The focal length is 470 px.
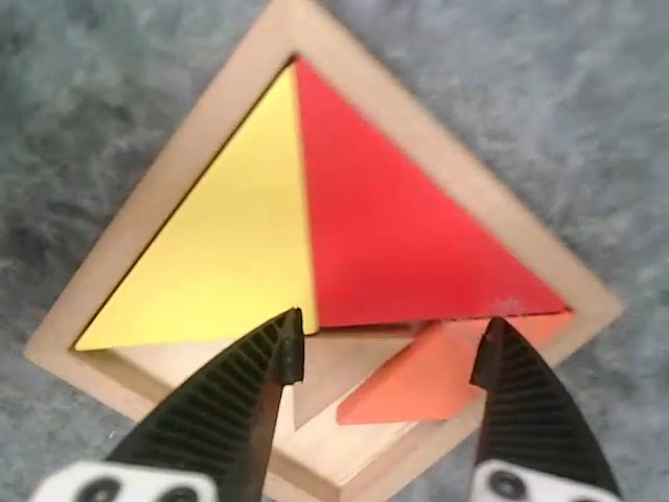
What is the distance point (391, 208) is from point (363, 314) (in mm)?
32

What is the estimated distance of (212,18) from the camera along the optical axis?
0.370 feet

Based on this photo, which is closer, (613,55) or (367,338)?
(613,55)

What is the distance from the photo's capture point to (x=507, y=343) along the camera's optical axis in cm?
10.8

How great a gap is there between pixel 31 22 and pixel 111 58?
20 mm

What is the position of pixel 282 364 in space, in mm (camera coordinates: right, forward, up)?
(-11, 110, -28)

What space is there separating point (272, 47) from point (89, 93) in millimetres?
49

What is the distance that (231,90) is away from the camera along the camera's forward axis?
0.111 metres

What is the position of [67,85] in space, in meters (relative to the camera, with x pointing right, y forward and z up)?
(-0.065, 0.119, 0.040)

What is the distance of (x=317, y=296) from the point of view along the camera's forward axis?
131 mm

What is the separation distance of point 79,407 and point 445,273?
12.4 centimetres

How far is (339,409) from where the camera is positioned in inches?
5.91

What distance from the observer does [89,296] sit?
13.0 centimetres

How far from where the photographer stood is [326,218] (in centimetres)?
12.3

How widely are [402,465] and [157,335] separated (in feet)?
0.290

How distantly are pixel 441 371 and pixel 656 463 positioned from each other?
0.097 metres

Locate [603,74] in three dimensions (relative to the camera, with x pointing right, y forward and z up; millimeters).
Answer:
(67, 116, 41)

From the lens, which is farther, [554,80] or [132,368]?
[132,368]

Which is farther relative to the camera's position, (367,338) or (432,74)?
(367,338)

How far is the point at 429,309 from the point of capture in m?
0.132

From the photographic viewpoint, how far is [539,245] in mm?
125
